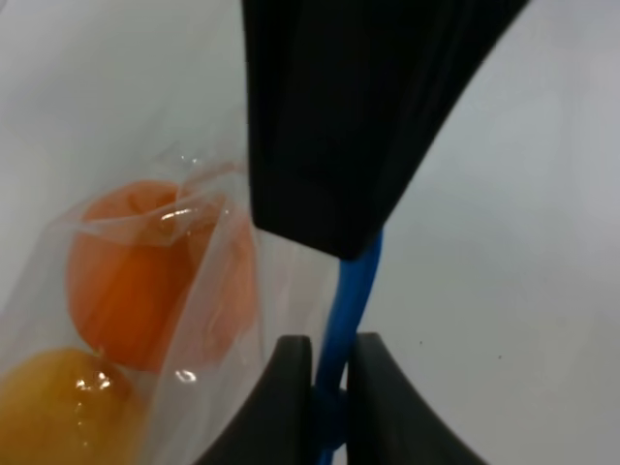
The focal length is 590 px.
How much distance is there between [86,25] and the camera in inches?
11.51

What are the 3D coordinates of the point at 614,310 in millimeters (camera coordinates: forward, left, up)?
(200, -103, -27)

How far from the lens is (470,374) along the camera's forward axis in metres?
0.21

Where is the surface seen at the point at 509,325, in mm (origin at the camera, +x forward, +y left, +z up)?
(209, -71, -34)

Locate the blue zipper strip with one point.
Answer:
(353,290)

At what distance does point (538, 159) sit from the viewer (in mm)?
226

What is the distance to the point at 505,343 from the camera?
208 mm

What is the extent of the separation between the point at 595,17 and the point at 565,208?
0.266 ft

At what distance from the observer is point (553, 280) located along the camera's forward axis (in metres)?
0.21

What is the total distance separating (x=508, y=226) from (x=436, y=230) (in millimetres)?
26

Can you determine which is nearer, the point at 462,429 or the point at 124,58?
the point at 462,429

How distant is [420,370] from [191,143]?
0.427 feet

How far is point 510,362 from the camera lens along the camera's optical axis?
0.672 feet

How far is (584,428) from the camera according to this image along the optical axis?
0.19 m

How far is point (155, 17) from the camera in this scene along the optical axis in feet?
0.91
